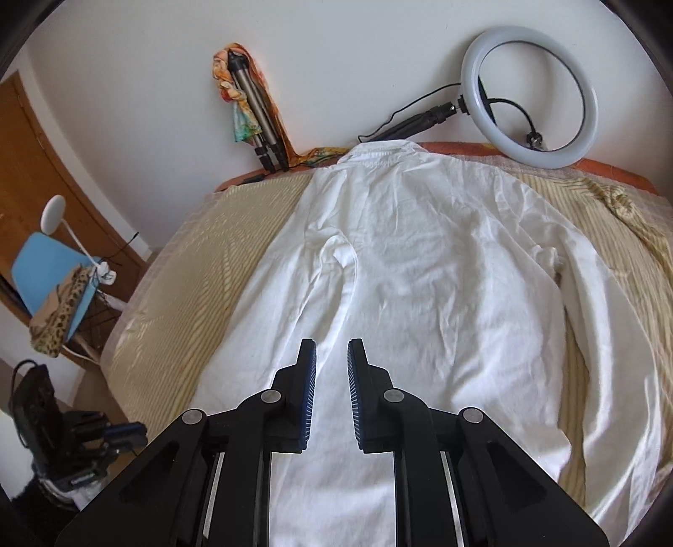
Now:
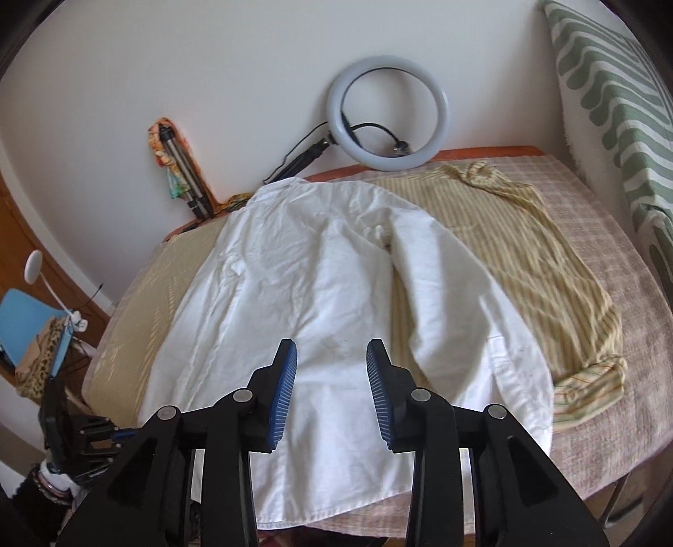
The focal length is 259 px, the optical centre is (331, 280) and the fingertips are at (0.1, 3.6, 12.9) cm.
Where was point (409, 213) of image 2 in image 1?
[580, 240]
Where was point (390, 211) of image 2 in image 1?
[563, 230]
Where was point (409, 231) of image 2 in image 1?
[589, 269]
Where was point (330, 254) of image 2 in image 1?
[492, 271]
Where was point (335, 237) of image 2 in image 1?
[491, 243]
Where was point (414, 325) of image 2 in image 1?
[594, 405]
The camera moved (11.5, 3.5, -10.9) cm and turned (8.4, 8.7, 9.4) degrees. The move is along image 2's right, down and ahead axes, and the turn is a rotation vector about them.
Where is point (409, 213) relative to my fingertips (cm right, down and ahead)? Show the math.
Same point in image 1: (580, 240)
Lens distortion: too large to triangulate
Estimated depth ~ 31.4 cm
Right of the camera ~ 9.9 cm
Down from the camera ~ -8.5 cm
From the fingertips = (right, down, depth) - fingertips = (9.9, -8.5, 31.4) - (0.1, 3.6, 12.9) = (9.8, -12.1, 18.5) cm
Between the fingers? no
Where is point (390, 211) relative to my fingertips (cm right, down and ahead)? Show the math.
Same point in image 1: (563, 230)
Lens distortion: too large to triangulate
Estimated depth ~ 32.4 cm
Right of the camera ~ 7.6 cm
Down from the camera ~ -9.1 cm
From the fingertips = (right, down, depth) - fingertips = (7.6, -9.1, 32.4) - (0.1, 3.6, 12.9) = (7.5, -12.7, 19.5) cm
Between the fingers? no
